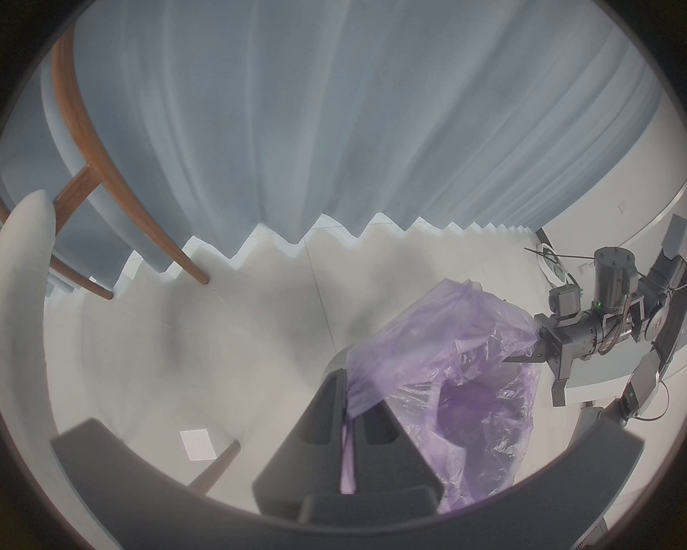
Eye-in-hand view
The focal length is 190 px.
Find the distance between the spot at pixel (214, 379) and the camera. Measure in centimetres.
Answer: 35.3
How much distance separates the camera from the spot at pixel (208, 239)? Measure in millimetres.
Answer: 418
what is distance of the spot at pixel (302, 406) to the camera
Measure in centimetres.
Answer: 38.3
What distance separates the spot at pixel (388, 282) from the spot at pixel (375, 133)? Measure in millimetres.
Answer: 430
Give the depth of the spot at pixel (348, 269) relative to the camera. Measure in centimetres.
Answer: 58.1
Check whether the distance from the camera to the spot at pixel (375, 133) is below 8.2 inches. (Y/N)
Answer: N
